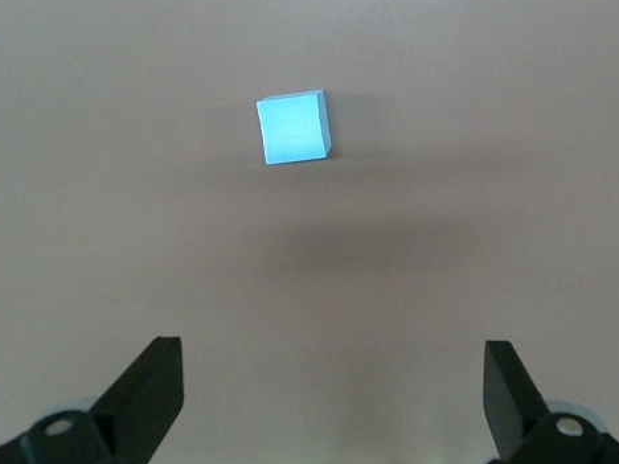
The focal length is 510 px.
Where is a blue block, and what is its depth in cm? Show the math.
Position in the image: (294, 118)
Edge pixels: (289, 94), (299, 160)
Size in pixels = sqrt((299 - 289)^2 + (160 - 94)^2) = 67 px
Real size: about 6.4 cm
Depth = focal length * real size / size in pixels = 510 * 6.4 / 67 = 48.7 cm
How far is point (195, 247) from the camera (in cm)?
57.2
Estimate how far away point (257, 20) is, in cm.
51.8
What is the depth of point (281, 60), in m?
0.527
